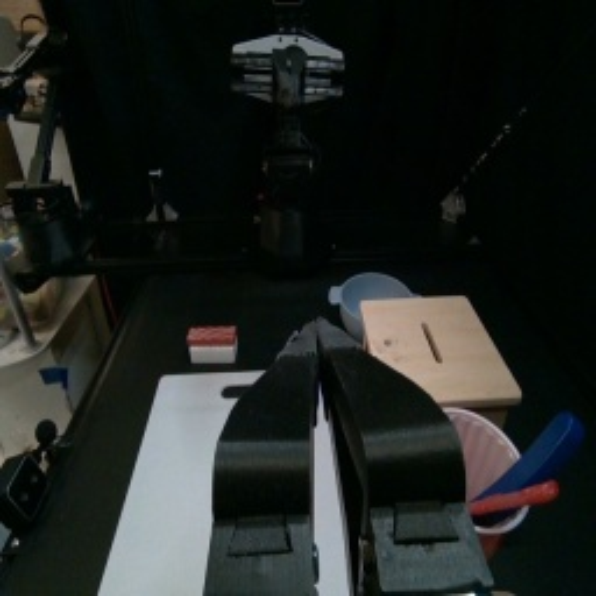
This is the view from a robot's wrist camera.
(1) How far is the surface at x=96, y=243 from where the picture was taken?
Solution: around 32.8 inches
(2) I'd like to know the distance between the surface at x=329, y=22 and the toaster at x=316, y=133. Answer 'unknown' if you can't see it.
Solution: unknown
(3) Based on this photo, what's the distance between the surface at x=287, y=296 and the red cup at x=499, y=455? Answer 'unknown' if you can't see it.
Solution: around 17.2 inches
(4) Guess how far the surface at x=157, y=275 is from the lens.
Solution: around 30.2 inches
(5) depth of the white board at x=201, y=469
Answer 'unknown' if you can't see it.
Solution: around 17.7 inches
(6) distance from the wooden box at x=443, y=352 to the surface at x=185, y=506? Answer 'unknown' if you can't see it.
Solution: around 13.1 inches
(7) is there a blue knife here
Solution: yep
